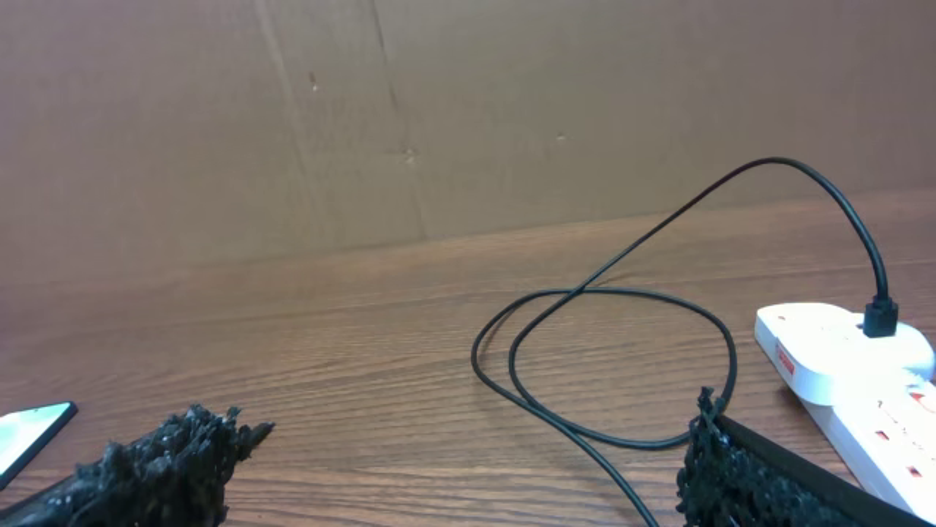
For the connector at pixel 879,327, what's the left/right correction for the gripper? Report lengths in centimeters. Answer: Something like 23.2 centimeters right.
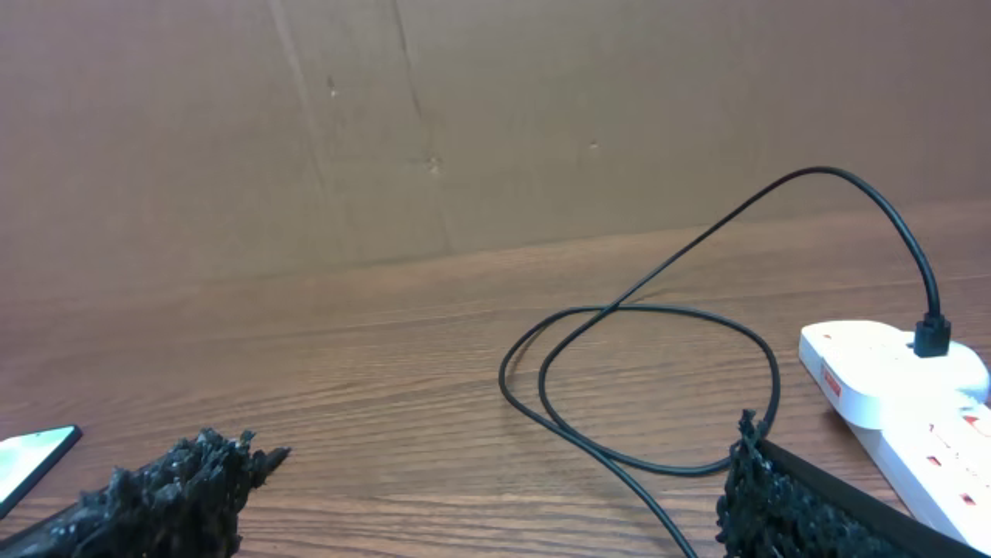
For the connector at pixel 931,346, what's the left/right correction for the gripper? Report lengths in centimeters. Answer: Something like 23.2 centimeters right.
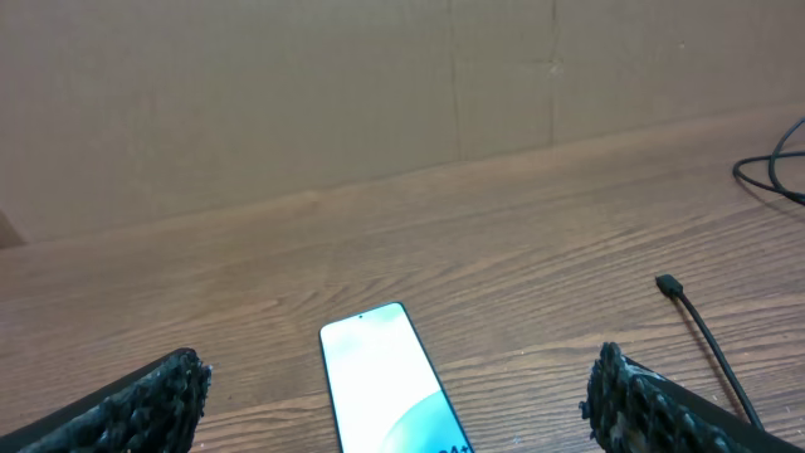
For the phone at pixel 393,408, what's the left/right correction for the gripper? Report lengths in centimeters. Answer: Something like 0.6 centimeters left.
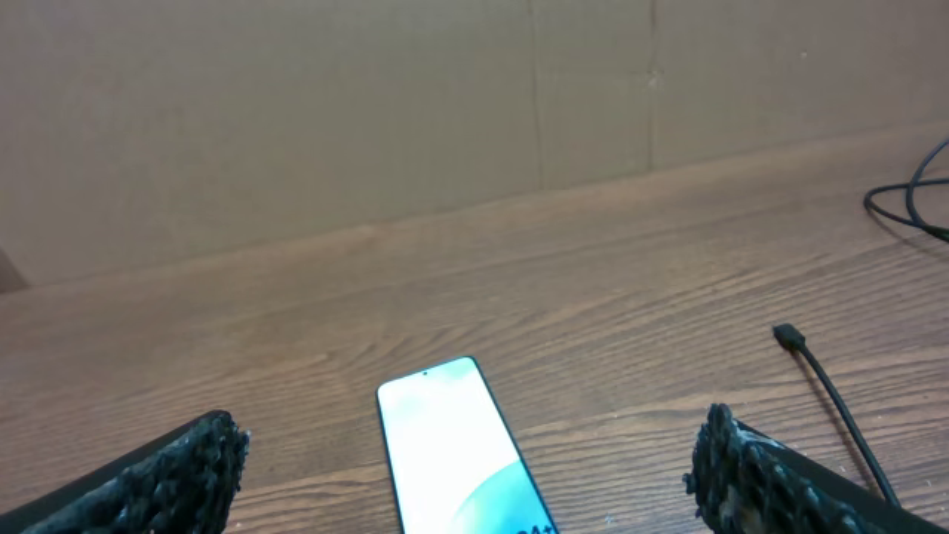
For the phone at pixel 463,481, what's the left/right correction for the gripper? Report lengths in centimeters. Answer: Something like 0.6 centimeters left.
